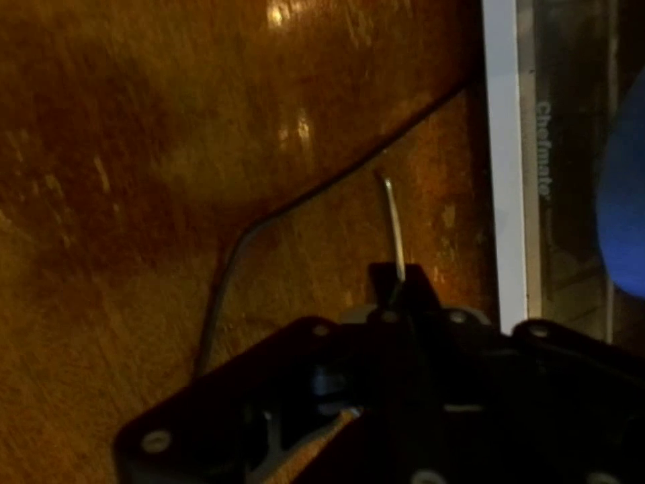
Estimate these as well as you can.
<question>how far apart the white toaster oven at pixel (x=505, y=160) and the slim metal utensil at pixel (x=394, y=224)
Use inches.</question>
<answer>2.2 inches.</answer>
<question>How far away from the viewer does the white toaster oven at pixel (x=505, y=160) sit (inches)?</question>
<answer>8.6 inches.</answer>
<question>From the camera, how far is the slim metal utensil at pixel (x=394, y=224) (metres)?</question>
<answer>0.235 metres.</answer>
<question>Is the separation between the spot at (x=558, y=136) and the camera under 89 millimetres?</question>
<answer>No.</answer>
